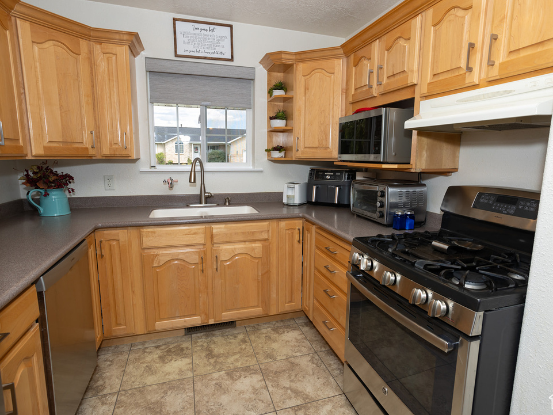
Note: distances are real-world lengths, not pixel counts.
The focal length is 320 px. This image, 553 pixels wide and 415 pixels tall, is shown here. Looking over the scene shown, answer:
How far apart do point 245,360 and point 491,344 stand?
1498 mm

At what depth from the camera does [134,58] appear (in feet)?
8.14

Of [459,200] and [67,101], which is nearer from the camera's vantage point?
[459,200]

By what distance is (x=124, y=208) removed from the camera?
2.59 m

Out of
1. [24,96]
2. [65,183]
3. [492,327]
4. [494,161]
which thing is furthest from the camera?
[65,183]

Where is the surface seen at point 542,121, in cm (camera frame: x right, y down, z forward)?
(102, -33, 121)

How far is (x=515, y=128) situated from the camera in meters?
1.47

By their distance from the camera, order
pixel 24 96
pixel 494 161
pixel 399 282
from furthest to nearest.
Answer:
pixel 24 96
pixel 494 161
pixel 399 282

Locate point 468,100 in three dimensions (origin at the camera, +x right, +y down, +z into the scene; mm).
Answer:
(833, -464, 1367)

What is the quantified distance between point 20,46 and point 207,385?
2.27 metres

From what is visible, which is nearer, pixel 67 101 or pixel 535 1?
pixel 535 1

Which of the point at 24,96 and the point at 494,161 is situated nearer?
the point at 494,161

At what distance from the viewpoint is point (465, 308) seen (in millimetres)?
1011

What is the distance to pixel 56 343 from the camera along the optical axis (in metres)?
1.37

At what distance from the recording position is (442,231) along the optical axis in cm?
177

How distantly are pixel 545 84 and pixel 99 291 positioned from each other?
98.2 inches

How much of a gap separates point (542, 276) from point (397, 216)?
930 mm

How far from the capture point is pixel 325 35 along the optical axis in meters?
2.95

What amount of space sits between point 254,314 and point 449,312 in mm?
1625

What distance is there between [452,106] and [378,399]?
139 centimetres

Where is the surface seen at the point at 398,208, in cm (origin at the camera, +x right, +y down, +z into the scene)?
(73, 1, 189)

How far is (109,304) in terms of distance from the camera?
2.12 meters

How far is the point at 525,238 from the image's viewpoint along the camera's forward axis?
1.35 meters
